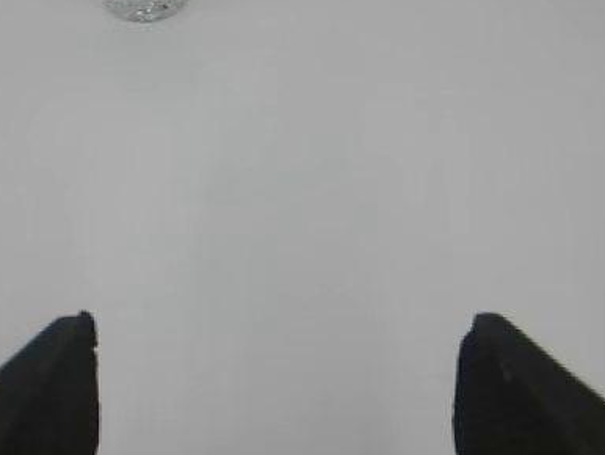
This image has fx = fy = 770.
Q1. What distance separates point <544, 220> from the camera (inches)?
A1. 16.7 inches

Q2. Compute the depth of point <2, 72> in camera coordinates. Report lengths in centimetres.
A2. 47.3 centimetres

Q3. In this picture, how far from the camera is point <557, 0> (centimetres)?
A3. 53.2 centimetres

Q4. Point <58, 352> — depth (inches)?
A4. 4.0 inches

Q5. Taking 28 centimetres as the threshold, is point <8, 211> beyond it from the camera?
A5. yes

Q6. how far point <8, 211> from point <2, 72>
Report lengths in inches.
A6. 4.3 inches

